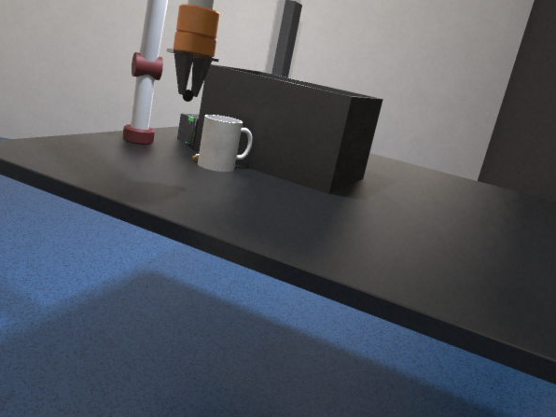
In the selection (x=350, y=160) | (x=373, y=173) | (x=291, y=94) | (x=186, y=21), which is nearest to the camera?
(x=186, y=21)

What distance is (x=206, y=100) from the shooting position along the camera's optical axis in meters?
1.185

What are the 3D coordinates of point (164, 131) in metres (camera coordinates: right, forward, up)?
(-0.330, 1.405, 0.226)

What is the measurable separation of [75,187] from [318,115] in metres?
0.526

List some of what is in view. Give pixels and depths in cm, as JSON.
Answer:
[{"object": "mug", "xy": [221, 143], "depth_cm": 106.3}]

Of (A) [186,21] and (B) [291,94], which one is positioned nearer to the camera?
(A) [186,21]

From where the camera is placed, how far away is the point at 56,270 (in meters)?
1.952

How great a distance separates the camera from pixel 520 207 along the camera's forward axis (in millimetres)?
1366

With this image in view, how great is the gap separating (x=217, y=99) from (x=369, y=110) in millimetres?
373

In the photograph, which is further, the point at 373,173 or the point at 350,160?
the point at 373,173

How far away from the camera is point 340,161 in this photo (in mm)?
1083

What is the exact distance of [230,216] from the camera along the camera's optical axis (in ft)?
2.656

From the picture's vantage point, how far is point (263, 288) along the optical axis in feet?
7.040

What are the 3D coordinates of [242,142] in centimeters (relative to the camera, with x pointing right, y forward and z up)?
(-8.6, 116.1, 16.0)

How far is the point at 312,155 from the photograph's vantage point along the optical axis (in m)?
1.084

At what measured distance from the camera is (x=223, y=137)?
1.059 metres

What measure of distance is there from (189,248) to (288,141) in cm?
141.7

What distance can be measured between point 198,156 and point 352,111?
1.221 feet
